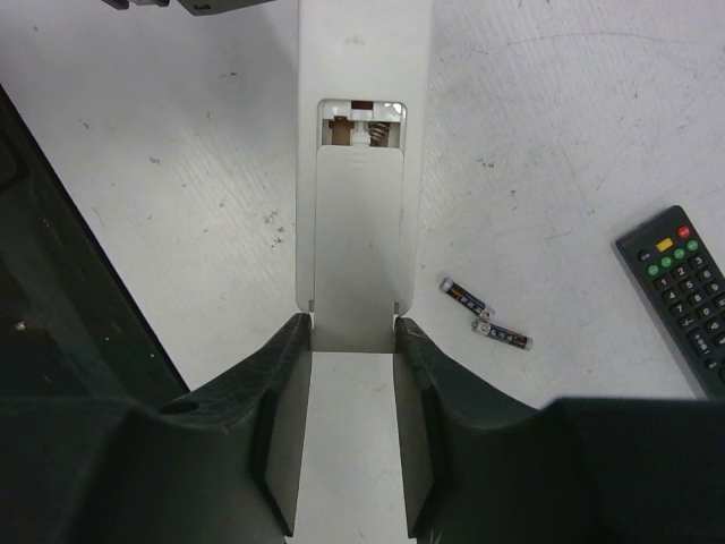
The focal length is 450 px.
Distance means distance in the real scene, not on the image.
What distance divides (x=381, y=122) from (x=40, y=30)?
30.1cm

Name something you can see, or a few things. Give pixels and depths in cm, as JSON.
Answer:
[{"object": "battery cover", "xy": [357, 227], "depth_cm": 12.5}]

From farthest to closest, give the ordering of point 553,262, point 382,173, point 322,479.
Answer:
point 322,479 → point 553,262 → point 382,173

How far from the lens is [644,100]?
29.3cm

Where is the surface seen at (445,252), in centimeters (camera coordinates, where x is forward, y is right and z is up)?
(31.2, 6.0, 1.3)

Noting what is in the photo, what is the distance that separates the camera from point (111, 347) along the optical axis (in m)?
0.325

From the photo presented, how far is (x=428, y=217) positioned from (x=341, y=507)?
0.232 metres

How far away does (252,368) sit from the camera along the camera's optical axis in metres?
0.096

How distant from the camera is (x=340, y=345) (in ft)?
0.438

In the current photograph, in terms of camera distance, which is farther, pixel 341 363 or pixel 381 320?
pixel 341 363

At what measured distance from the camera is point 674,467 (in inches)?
1.21

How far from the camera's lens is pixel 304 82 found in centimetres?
11.6

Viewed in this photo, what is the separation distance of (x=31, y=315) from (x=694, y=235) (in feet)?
1.526

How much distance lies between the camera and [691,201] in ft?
0.995

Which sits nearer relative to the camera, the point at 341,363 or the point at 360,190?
the point at 360,190

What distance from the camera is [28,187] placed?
308 millimetres

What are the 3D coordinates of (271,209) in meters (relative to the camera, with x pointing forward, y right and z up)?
(0.309, -0.061, 0.042)

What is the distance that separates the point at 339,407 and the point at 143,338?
153mm
